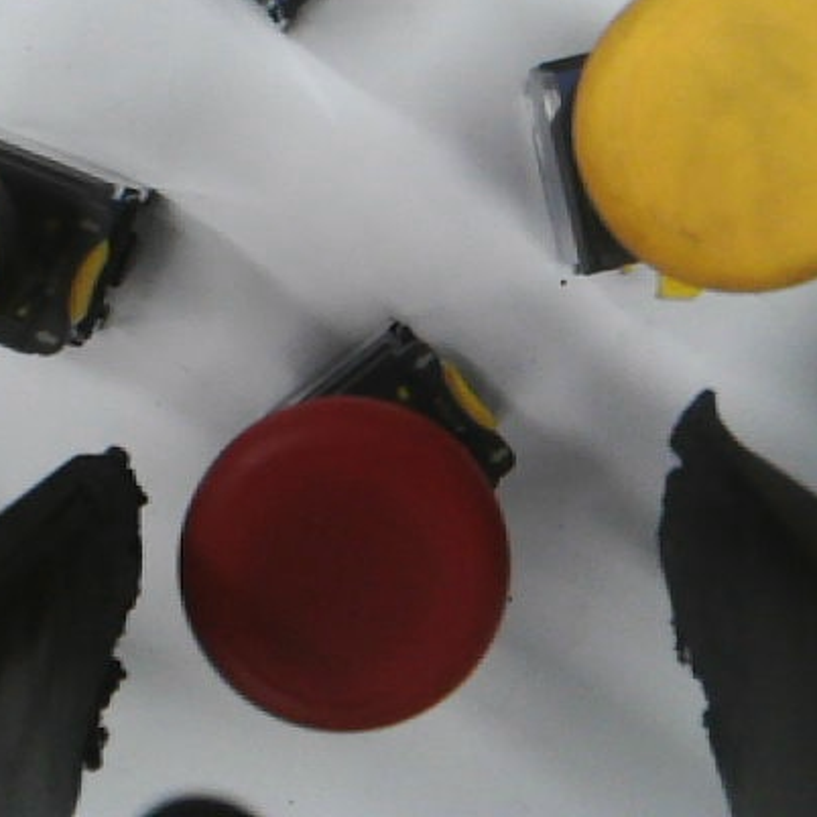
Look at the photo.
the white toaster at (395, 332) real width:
White toaster not found.
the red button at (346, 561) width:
3.8 cm.
